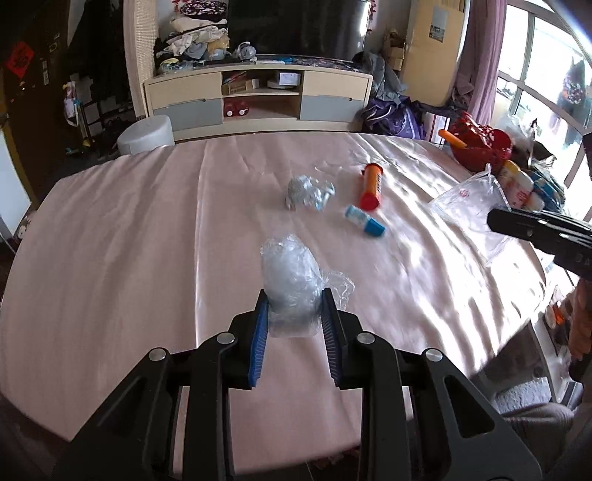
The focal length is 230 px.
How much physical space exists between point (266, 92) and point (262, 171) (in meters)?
1.234

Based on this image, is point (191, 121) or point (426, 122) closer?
point (191, 121)

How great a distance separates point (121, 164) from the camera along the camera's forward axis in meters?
0.353

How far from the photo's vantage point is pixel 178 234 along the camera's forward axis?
0.247 meters

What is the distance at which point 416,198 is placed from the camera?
343 millimetres

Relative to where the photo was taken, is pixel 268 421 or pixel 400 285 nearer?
pixel 268 421

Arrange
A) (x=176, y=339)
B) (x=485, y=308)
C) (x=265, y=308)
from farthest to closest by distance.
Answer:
(x=485, y=308) → (x=176, y=339) → (x=265, y=308)

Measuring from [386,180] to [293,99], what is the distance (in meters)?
1.329

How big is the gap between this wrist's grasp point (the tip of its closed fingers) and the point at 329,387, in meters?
0.094

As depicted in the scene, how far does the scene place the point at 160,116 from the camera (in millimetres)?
1007

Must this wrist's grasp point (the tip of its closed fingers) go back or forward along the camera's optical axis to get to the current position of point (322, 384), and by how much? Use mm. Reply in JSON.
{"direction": "forward", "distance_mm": 27}

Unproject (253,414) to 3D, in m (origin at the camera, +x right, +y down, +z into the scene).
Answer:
(-0.033, 0.136, 0.135)

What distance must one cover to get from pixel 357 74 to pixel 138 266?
62.62 inches

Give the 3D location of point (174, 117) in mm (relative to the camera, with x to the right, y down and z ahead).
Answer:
(-766, -761, 1139)

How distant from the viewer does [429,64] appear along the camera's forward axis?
1.191 m

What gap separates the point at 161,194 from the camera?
0.294 meters

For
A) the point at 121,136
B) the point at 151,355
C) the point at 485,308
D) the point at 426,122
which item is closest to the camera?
the point at 151,355

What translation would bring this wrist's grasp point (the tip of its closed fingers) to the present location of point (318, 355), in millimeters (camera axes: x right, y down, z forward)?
(19, 64, 45)

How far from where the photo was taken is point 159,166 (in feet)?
1.132

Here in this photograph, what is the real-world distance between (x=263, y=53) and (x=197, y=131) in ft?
2.536

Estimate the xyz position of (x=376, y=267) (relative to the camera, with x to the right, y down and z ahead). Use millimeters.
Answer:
(89, 33, 243)

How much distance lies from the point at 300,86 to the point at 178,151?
1.189m

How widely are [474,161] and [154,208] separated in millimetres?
704

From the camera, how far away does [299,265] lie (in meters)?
0.113

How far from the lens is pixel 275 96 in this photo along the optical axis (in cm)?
144.5

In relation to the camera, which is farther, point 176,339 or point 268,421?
point 176,339

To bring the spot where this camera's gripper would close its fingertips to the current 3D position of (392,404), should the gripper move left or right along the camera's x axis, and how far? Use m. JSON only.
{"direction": "right", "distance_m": 0.026}
